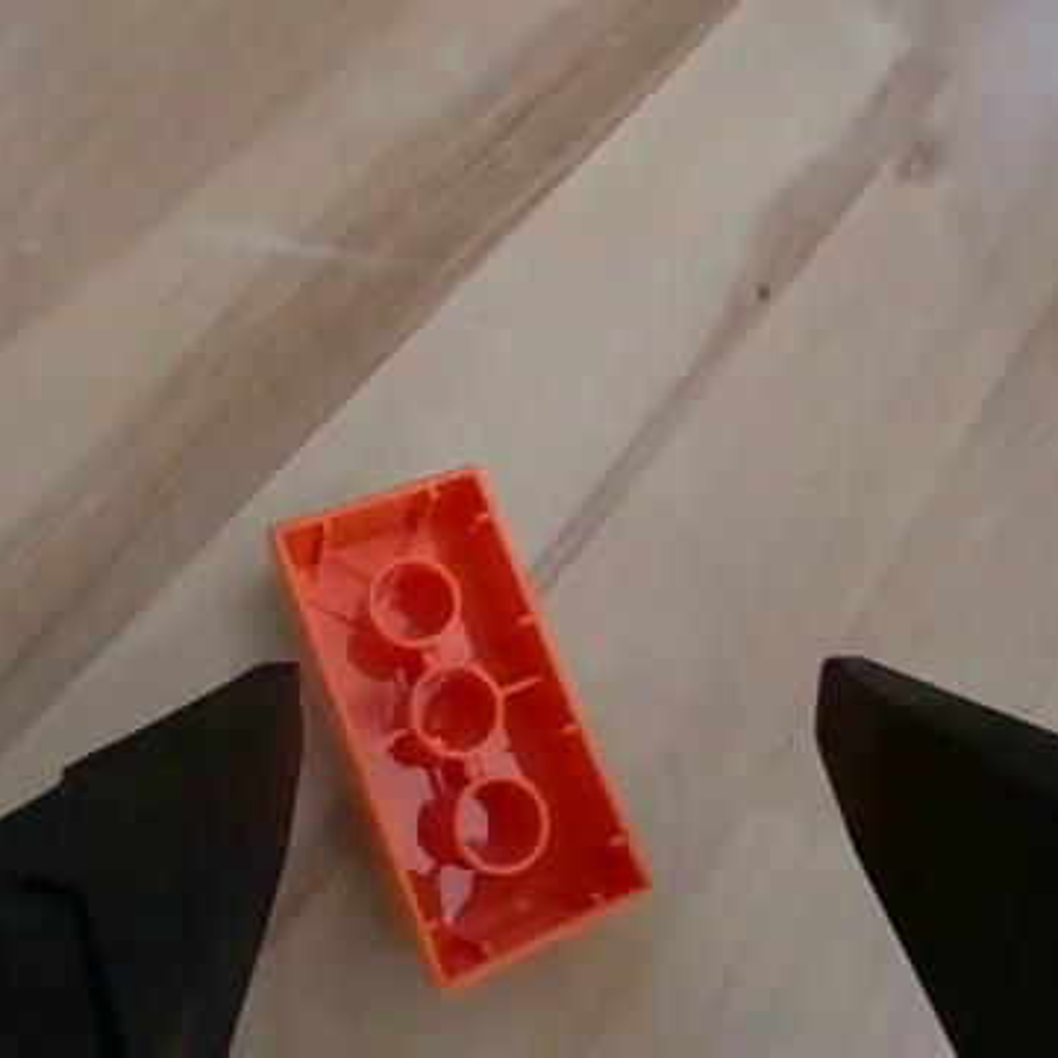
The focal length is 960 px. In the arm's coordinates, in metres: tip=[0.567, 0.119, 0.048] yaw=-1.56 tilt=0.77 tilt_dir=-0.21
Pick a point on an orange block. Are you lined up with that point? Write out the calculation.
Orange block: at (501, 833)
Where the gripper would land if it went straight down: (508, 736)
Offset right in the picture ≈ -0.001 m
Offset up in the picture ≈ -0.013 m
Picture right, in the arm's axes = (cos(yaw), sin(yaw)) = (cos(-1.56), sin(-1.56)) = (0.011, -1.000)
Picture up, in the arm's axes = (-sin(yaw), cos(yaw)) = (1.000, 0.011)
Move = offset right × picture right + offset up × picture up = -0.001 × (0.011, -1.000) + (-0.013) × (1.000, 0.011) = (-0.013, 0.001) m
Target = tip + move = (0.567, 0.119) + (-0.013, 0.001) = (0.554, 0.120) m
Distance to move = √((-0.013)² + 0.001²) = 0.013 m
Lined up (within 0.02 m)? 0.013 < 0.02, so yes
